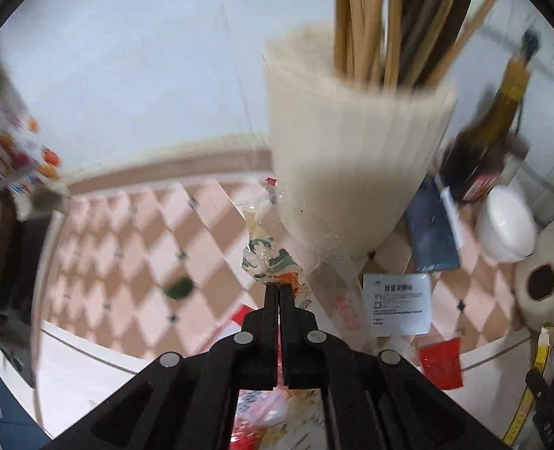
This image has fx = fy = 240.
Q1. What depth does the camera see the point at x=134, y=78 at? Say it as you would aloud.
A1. two hundred seventy-seven millimetres

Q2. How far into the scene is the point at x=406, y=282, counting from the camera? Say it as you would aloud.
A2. two hundred ninety-eight millimetres

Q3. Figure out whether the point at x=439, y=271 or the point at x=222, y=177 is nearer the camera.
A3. the point at x=439, y=271

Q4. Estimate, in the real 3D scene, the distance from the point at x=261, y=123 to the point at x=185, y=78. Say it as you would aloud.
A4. one hundred fifty-two millimetres

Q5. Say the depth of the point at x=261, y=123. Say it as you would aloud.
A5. three hundred eighty-one millimetres

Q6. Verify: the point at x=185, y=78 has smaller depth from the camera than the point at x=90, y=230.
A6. yes

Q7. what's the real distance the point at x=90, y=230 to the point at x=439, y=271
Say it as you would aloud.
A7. six hundred seventy-four millimetres

